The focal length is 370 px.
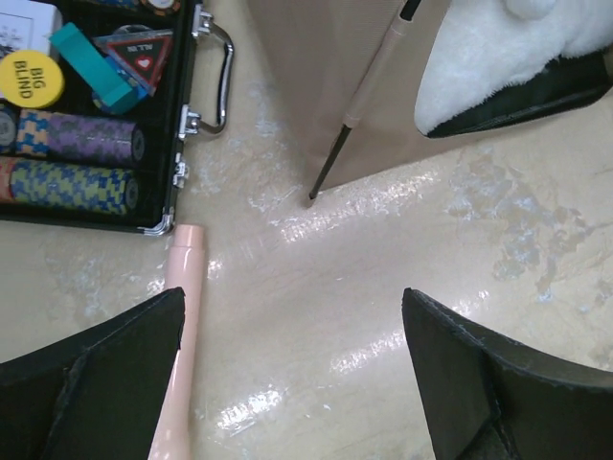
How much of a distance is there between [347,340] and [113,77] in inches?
12.66

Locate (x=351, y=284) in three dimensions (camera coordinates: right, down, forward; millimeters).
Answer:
(39, 51, 372)

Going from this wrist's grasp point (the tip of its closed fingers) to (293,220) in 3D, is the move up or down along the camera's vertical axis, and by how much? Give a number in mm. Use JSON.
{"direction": "up", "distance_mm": 36}

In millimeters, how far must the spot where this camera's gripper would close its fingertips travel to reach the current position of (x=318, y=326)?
227

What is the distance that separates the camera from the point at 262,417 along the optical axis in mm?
352

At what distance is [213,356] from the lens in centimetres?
35.0

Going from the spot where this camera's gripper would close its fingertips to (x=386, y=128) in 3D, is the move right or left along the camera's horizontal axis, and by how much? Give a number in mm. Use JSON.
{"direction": "right", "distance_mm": 61}

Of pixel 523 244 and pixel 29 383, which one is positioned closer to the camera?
pixel 29 383

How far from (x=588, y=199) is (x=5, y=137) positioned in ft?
1.880

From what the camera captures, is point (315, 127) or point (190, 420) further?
point (190, 420)

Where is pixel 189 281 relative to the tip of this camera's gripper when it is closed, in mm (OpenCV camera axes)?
(-100, 18, 180)

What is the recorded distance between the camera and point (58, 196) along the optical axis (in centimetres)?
30.1

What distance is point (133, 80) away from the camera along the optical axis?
33.8 centimetres

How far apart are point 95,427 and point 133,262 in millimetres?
286

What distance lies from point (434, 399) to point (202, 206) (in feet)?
0.968

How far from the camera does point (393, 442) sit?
367 mm

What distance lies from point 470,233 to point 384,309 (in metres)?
0.122

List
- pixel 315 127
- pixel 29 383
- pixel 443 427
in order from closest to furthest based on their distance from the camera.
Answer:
pixel 29 383 → pixel 443 427 → pixel 315 127

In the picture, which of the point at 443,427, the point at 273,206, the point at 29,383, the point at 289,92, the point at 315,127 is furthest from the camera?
the point at 273,206

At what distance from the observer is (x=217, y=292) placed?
0.355 metres

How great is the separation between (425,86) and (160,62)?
23.6 centimetres

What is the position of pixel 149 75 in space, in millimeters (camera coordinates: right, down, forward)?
(-148, -143, 336)

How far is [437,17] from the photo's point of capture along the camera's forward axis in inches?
8.12

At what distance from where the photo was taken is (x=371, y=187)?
1.249 feet

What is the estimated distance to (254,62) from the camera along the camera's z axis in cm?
37.4

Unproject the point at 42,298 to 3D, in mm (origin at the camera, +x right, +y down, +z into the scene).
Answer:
(-245, 59, 334)

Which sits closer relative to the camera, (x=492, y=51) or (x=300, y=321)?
(x=492, y=51)
